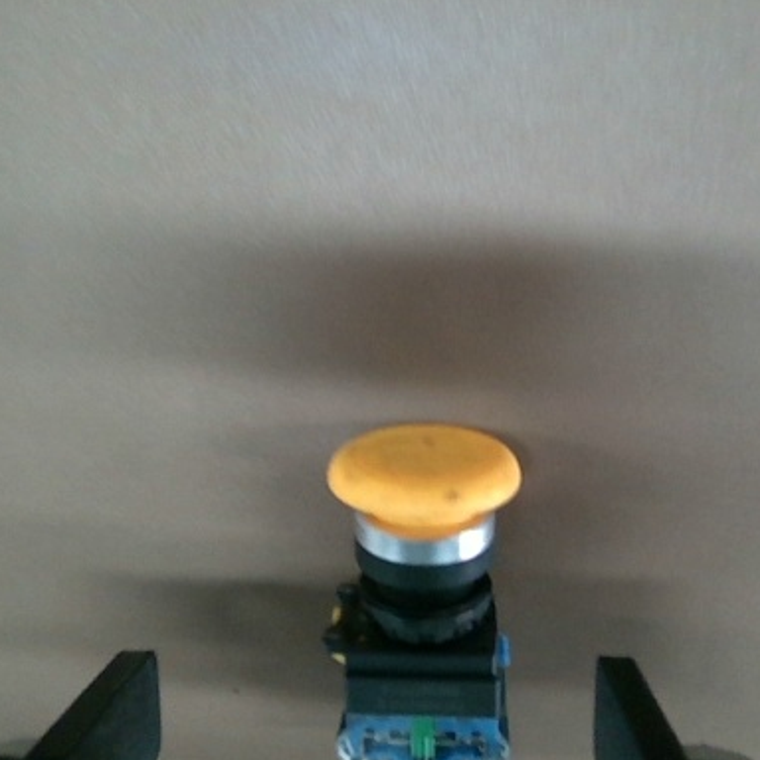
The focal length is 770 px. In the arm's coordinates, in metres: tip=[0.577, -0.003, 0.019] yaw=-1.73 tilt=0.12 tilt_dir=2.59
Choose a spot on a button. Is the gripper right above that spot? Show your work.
Button: at (422, 604)
Spot straight below the gripper: (383, 677)
Gap right in the picture: about 0.009 m
Gap up in the picture: about 0.020 m
Picture right, in the arm's axes = (cos(yaw), sin(yaw)) = (cos(-1.73), sin(-1.73)) = (-0.159, -0.987)
Picture up, in the arm's axes = (-sin(yaw), cos(yaw)) = (0.987, -0.159)
Move = gap right * picture right + gap up * picture up = 0.009 * (-0.159, -0.987) + 0.020 * (0.987, -0.159) = (0.018, -0.012) m
Target = tip + move = (0.577, -0.003) + (0.018, -0.012) = (0.595, -0.015) m
Length of the move = sqrt(0.018^2 + (-0.012)^2) = 0.022 m
Lined up (within 0.02 m)? 0.022 >= 0.02, so no
